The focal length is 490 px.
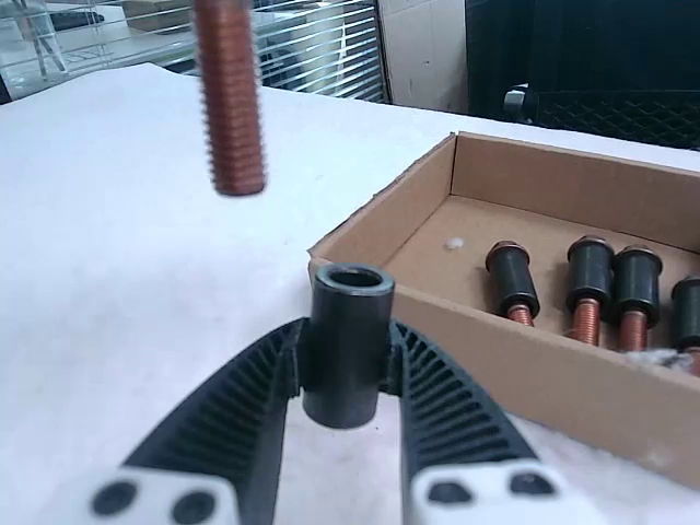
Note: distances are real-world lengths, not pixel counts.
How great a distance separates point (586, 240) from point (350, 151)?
231 millimetres

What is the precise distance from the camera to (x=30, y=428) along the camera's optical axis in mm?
195

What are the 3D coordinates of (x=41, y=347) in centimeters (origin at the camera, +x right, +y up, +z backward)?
(-15.1, -4.0, -23.4)

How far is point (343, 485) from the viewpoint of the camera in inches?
6.74

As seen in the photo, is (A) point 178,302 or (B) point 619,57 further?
(B) point 619,57

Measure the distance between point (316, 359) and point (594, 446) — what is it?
0.11 metres

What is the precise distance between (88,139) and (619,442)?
490 mm

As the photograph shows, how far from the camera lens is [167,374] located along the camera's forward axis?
0.22 metres

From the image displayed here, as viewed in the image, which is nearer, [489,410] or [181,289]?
[489,410]

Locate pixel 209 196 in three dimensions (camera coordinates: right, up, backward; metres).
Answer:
(-0.110, 0.048, -0.356)

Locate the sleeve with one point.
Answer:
(348, 342)

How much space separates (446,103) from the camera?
1.23 metres

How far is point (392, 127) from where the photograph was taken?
0.45 metres

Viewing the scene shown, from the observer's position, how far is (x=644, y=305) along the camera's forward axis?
0.654 feet

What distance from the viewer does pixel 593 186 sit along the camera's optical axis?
10.29 inches

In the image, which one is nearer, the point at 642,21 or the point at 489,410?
the point at 489,410

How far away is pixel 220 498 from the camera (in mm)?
72

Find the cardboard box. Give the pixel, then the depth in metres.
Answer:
(514,345), 0.164 metres

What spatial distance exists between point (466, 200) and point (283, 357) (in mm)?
219
